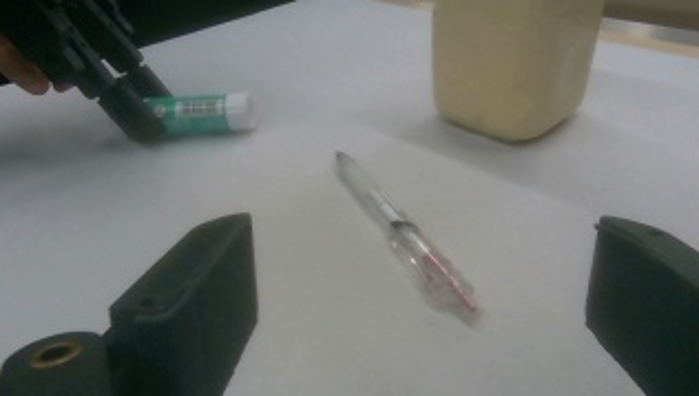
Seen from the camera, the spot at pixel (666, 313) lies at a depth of 75mm.
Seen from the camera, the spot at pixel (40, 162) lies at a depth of 343mm.
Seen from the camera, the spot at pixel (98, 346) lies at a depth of 63mm.
